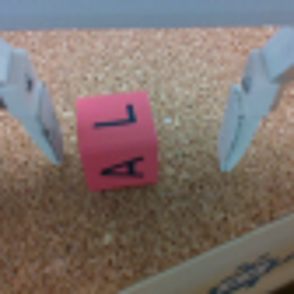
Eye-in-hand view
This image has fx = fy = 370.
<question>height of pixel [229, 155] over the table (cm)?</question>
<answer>1.6 centimeters.</answer>
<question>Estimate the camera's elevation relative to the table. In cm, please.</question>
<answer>16.4 centimeters.</answer>
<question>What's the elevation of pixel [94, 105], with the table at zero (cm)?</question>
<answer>3.5 centimeters.</answer>
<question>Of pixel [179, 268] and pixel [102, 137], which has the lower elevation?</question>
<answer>Pixel [179, 268].</answer>
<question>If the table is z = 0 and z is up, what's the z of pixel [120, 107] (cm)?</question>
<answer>3.5 centimeters.</answer>
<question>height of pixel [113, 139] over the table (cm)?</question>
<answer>3.5 centimeters.</answer>
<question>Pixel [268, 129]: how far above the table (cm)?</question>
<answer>0.0 centimeters.</answer>
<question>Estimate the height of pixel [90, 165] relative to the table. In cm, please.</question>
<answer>2.3 centimeters.</answer>
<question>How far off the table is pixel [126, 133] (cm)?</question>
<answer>3.5 centimeters.</answer>
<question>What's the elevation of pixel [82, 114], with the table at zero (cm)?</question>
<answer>3.6 centimeters.</answer>
